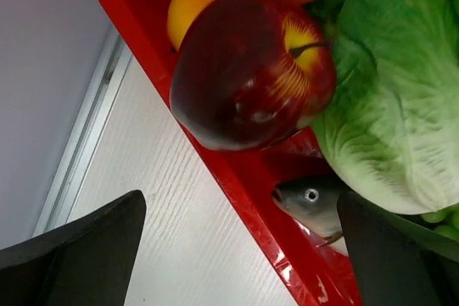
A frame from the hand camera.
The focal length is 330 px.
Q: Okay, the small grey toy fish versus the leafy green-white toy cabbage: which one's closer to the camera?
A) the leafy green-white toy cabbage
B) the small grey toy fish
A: A
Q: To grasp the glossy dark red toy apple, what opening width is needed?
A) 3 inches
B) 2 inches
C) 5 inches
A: A
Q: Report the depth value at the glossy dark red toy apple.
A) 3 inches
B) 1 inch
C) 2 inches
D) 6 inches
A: D
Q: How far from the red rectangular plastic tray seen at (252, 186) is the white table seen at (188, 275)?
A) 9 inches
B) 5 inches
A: B
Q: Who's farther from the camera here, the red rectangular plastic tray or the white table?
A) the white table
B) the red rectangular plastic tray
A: A
